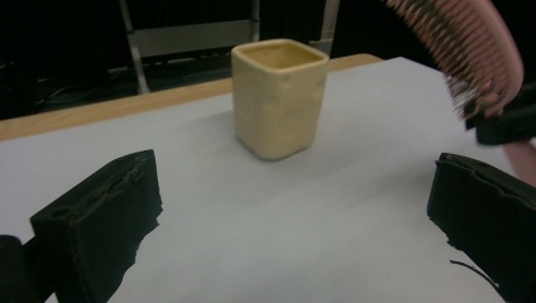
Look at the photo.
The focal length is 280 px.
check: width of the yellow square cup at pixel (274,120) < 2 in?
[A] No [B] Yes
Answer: [A]
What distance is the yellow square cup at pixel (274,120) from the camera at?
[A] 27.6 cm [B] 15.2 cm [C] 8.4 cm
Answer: [A]
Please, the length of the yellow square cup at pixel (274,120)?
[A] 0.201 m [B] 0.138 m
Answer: [B]
